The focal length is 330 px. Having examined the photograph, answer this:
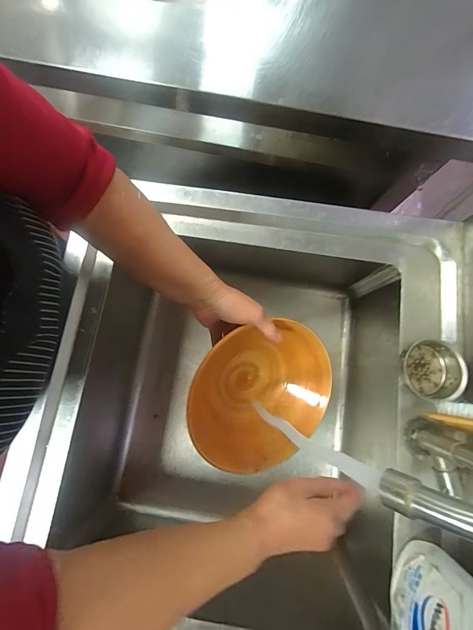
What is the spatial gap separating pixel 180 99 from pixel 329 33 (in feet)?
0.83

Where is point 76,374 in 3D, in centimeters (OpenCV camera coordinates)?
(-20.6, 6.8, 45.1)

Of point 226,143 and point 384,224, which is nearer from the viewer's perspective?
point 384,224

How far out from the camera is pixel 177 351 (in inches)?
26.16

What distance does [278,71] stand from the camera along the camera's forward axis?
445mm

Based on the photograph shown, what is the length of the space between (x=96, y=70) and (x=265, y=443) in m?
0.59

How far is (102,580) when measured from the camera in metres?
0.31

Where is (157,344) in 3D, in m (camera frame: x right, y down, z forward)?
(-0.152, 0.046, 0.663)

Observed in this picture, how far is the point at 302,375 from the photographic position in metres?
0.49

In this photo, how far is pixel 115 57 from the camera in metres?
0.44

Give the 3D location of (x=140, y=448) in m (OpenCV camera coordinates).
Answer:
(-0.173, 0.230, 0.651)

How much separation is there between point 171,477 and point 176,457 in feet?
0.12

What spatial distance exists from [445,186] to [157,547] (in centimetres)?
74.7

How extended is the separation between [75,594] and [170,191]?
43.3cm

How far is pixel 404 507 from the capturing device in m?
0.22

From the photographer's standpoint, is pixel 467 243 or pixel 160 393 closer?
pixel 467 243

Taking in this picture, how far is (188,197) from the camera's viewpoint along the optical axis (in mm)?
464

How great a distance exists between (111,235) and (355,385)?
467 mm

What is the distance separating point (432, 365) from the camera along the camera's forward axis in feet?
1.45

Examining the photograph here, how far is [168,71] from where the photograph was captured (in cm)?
44.4

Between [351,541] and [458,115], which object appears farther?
[351,541]
